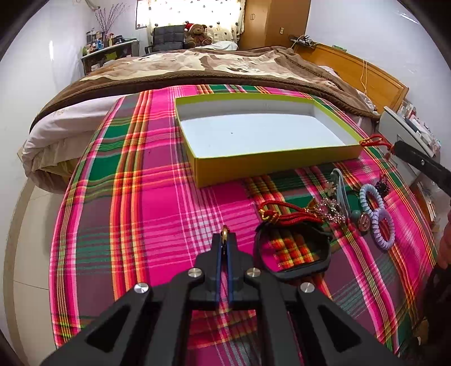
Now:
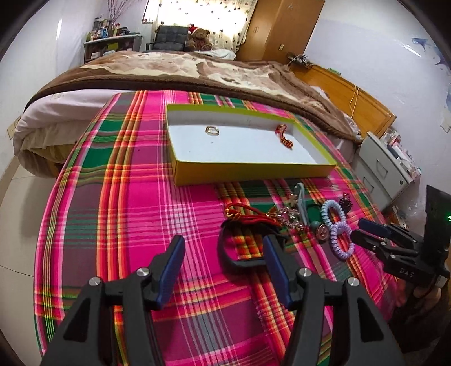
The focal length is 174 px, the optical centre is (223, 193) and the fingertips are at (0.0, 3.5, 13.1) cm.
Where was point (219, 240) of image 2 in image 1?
[255, 248]
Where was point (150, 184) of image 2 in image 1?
[166, 190]
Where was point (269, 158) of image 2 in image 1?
[296, 144]
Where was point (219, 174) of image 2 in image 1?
[245, 168]
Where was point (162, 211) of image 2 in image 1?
[184, 220]
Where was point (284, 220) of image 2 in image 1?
[325, 214]
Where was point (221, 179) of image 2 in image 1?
[247, 173]
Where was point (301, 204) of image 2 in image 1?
[341, 193]
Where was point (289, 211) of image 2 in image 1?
[330, 203]
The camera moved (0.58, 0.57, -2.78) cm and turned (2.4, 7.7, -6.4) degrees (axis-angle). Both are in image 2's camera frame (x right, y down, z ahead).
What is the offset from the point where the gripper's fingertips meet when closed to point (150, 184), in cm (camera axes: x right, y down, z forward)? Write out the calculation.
In image 1: (166, 190)
Lens distortion: too large to triangulate
Estimated depth ≈ 17.3 cm
Right of the camera ≈ -7.7 cm
Down from the camera ≈ -0.9 cm
Offset = (right, down, depth) - fingertips = (-7.7, -0.9, 17.3) - (0.0, 3.5, 13.1) = (-7.7, -4.4, 4.2) cm
Would the fingertips close on that exact spot? no
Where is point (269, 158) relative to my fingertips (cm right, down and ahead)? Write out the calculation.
In image 1: (296, 144)
Lens distortion: small
Corrected for the turn = (296, 144) rotated by (-2.4, -7.7, 6.4) degrees = (274, 161)
Parallax in x = 274 - 269 = 5 px, too small to triangulate
Estimated depth ≈ 26.4 cm
Right of the camera ≈ 7.4 cm
Down from the camera ≈ -5.6 cm
Offset = (right, down, depth) - fingertips = (7.4, -5.6, 26.4) - (0.0, 3.5, 13.1) = (7.4, -9.1, 13.3) cm
Would the fingertips close on that exact spot? no
